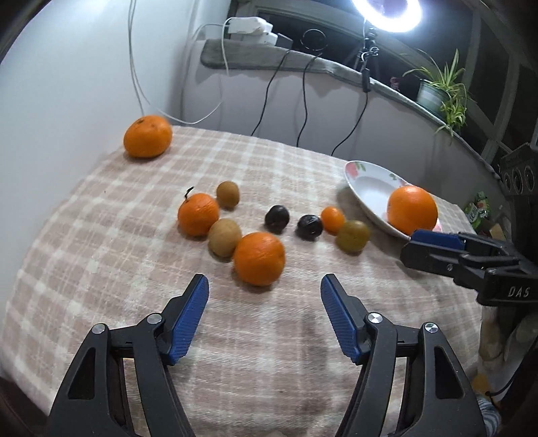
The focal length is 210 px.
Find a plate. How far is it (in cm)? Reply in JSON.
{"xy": [370, 182], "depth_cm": 29.3}
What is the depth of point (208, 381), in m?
0.091
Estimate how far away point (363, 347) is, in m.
0.061
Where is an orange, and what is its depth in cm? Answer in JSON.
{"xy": [260, 254], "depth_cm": 13.4}
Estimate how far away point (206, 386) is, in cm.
8.8
